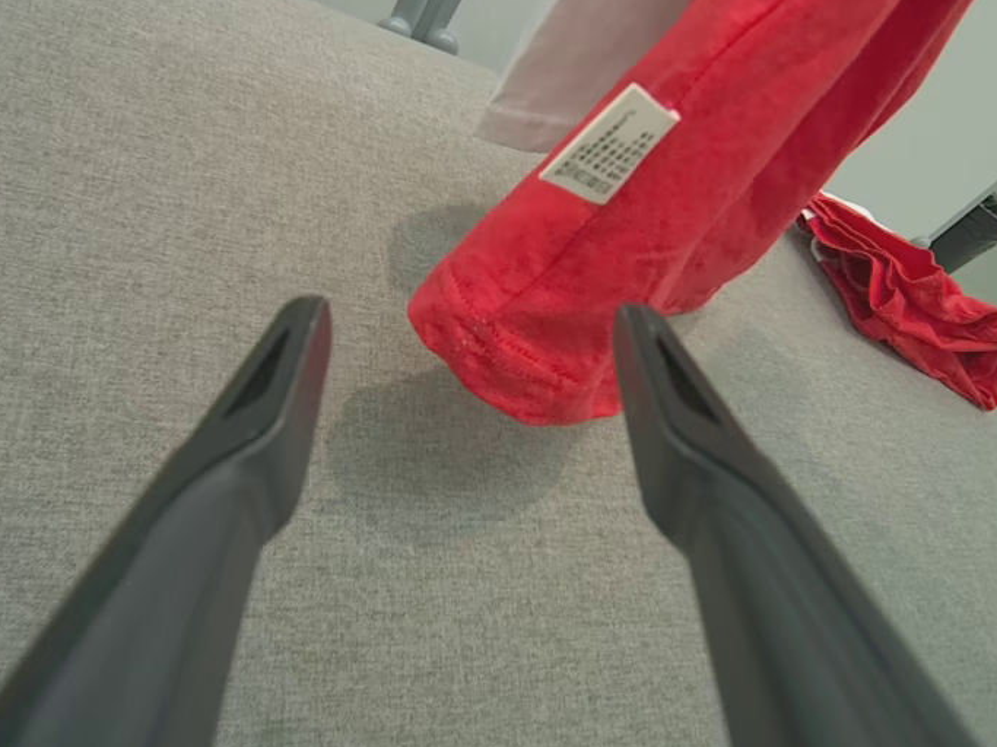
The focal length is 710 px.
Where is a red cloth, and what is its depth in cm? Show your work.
Position in the image: (913, 312)
Opposite edges: (882, 342), (933, 260)
Apparent size = sqrt((933 - 882)^2 + (342 - 260)^2) = 97 px
Real size ≈ 5.9 cm
Depth = focal length * real size / apparent size = 710 * 5.9 / 97 = 43.2 cm
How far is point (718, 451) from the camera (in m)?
0.075
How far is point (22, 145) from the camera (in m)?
0.238
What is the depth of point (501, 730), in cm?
19.9
